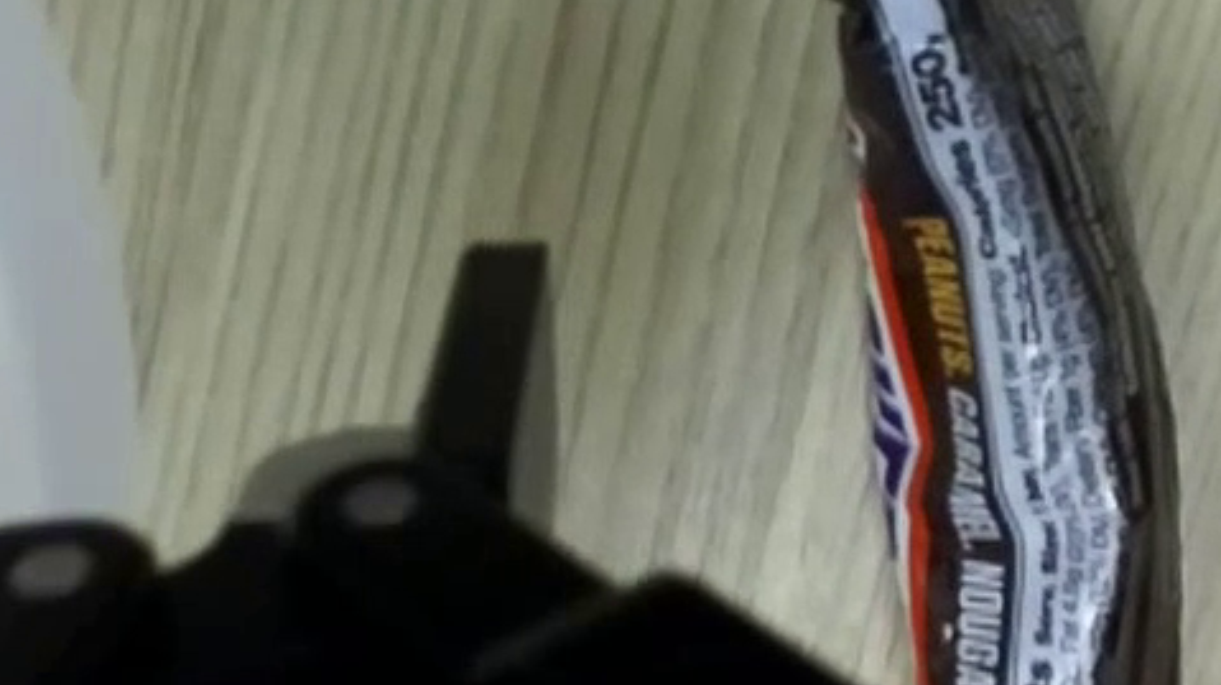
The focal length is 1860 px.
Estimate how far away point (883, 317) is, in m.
0.21
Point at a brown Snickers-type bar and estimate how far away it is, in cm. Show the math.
Pixel: (1023, 413)
Opposite edges: (871, 323), (1138, 285)
Span in the image = sqrt((1138 - 871)^2 + (323 - 285)^2) = 270 px
Real span ≈ 3.1 cm
Distance from the camera = focal length * real span / span in the image = 1860 * 3.1 / 270 = 21.4 cm
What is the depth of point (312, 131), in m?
0.23
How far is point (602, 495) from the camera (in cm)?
23.4
